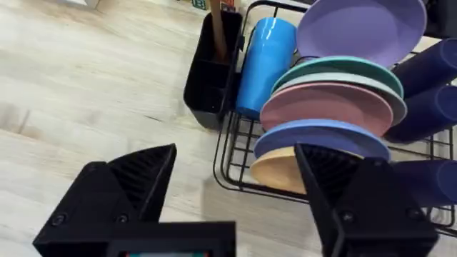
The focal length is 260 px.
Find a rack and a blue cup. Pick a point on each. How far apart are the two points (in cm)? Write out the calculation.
Rack: at (241, 130), depth ≈ 45.5 cm
Blue cup: at (272, 48), depth ≈ 39.8 cm
Difference in the image plane ≈ 13.4 cm
Depth difference = 45.5 − 39.8 = 5.7 cm
Distance = √(difference in the image plane² + depth difference²) = √(13.4² + 5.7²) = 14.6 cm
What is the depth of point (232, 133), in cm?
45.3
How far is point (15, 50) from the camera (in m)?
0.489
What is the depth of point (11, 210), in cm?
41.4
